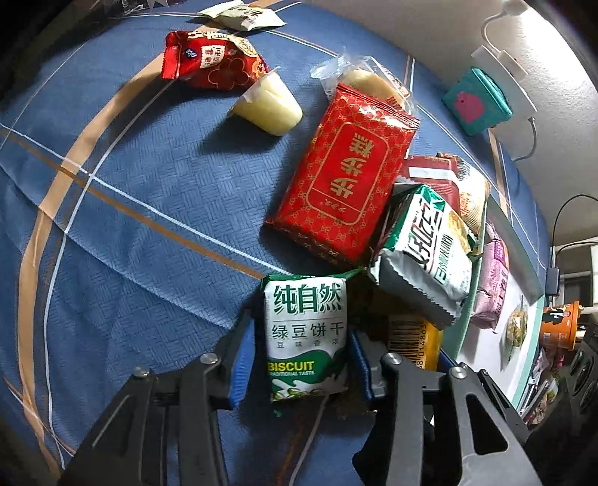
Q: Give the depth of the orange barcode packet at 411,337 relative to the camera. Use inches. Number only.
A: 4.2
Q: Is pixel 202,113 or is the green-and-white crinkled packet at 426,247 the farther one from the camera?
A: pixel 202,113
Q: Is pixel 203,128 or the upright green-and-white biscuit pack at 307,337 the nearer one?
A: upright green-and-white biscuit pack at 307,337
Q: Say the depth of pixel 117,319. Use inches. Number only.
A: 3.9
